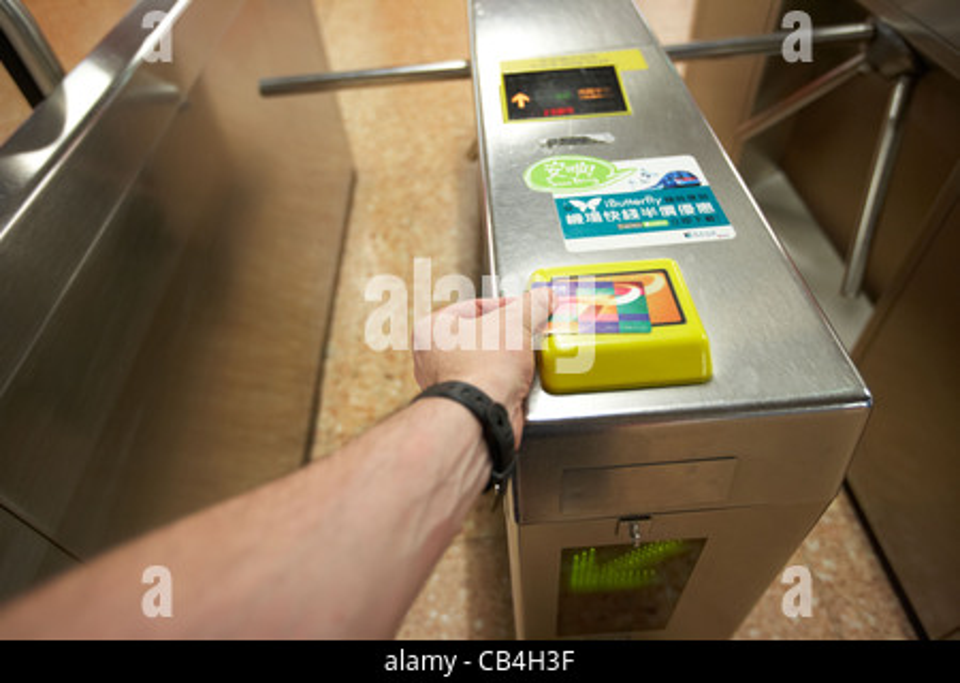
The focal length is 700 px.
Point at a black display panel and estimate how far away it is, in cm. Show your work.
Location: (564, 92)
Edges: (506, 97), (621, 90)
Apparent size = √((621 − 506)² + (97 − 90)²) = 115 px
Actual size ≈ 11.7 cm
Depth = focal length × actual size ÷ apparent size = 700 × 11.7 ÷ 115 = 71.2 cm
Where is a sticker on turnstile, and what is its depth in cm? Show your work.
Location: (630, 201)
Edges: (528, 184), (726, 216)
Apparent size = √((726 − 528)² + (216 − 184)²) = 201 px
Actual size ≈ 17.2 cm
Depth = focal length × actual size ÷ apparent size = 700 × 17.2 ÷ 201 = 59.9 cm
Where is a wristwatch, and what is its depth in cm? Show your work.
Location: (487, 423)
Edges: (453, 383), (513, 472)
Apparent size = √((513 − 453)² + (472 − 383)²) = 107 px
Actual size ≈ 7.1 cm
Depth = focal length × actual size ÷ apparent size = 700 × 7.1 ÷ 107 = 46.4 cm
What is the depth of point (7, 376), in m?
0.55
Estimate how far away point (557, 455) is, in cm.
50.5
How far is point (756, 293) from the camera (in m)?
0.54
